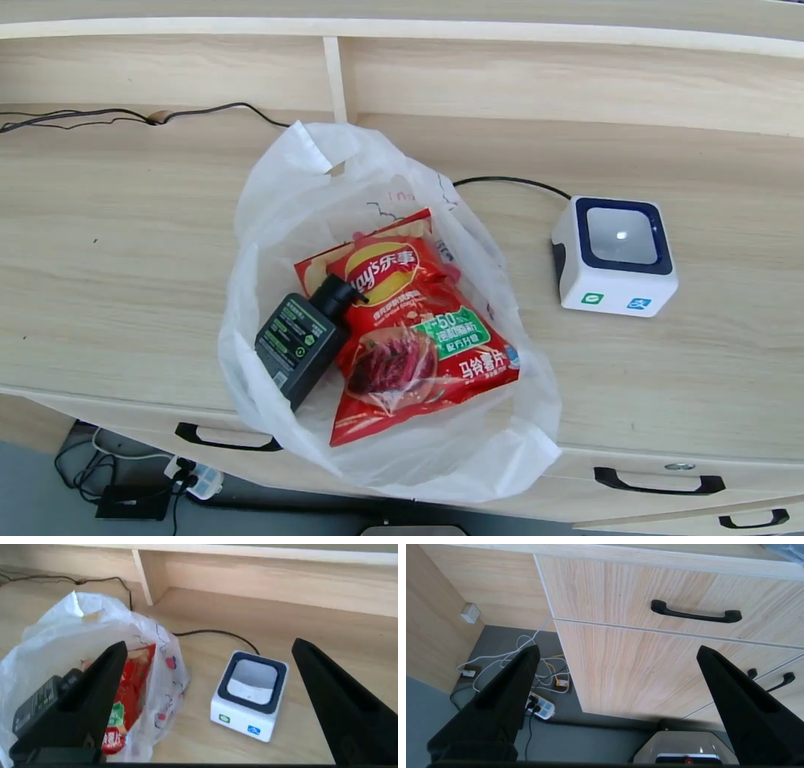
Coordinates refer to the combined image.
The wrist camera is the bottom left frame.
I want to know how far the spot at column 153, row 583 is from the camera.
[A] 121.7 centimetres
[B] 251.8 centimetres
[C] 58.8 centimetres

[C] 58.8 centimetres

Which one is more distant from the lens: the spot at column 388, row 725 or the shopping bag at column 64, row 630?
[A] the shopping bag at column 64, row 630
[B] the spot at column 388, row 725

[A] the shopping bag at column 64, row 630

